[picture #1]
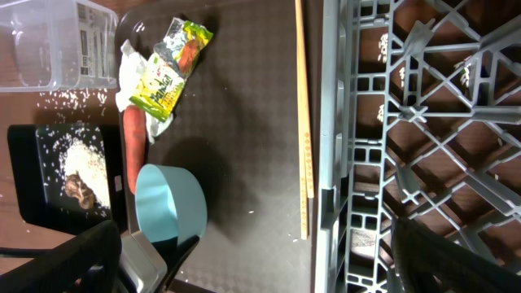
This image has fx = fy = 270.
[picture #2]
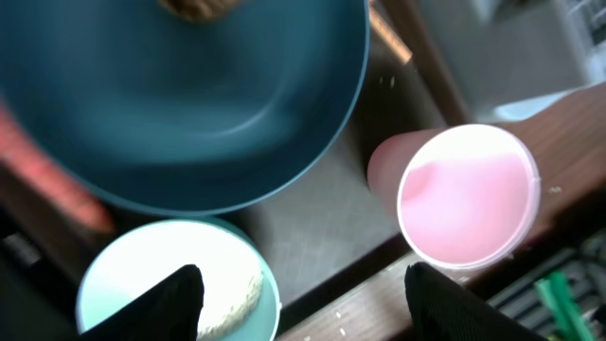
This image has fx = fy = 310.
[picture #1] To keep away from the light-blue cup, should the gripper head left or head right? right
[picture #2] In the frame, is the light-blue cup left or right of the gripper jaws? left
